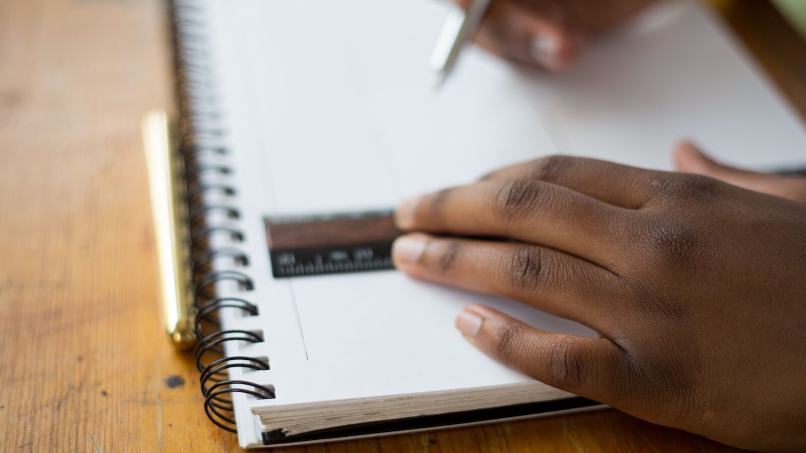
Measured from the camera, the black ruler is 0.302 m away.
